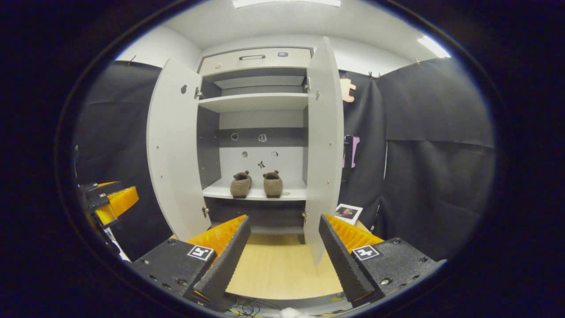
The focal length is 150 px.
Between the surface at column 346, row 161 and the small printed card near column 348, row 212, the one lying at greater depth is the surface at column 346, row 161.
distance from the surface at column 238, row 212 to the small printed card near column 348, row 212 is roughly 67cm
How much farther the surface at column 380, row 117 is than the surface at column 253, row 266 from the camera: 55cm.
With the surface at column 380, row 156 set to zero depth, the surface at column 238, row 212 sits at -31cm.
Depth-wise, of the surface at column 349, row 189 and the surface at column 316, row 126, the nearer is the surface at column 316, row 126.
